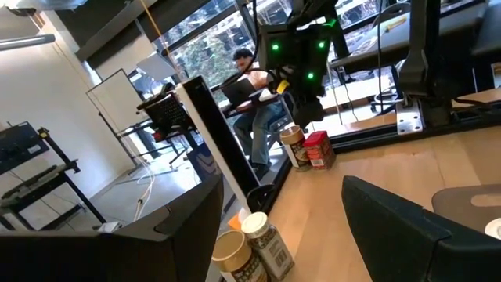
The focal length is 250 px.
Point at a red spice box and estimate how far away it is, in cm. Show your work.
Position in the image: (317, 144)
Edge pixels: (313, 133), (325, 169)
Apparent size = √((325 − 313)² + (169 − 133)²) = 38 px
Physical size ≈ 9.3 cm
Depth = focal length × physical size ÷ apparent size = 250 × 9.3 ÷ 38 = 61.2 cm
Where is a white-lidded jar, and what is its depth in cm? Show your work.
Position in the image: (267, 243)
Edge pixels: (258, 252), (280, 236)
Apparent size = √((280 − 258)² + (252 − 236)²) = 27 px
Physical size ≈ 4.4 cm
Depth = focal length × physical size ÷ apparent size = 250 × 4.4 ÷ 27 = 40.7 cm
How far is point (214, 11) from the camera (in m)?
3.089
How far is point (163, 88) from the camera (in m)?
2.387
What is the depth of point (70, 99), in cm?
377.3
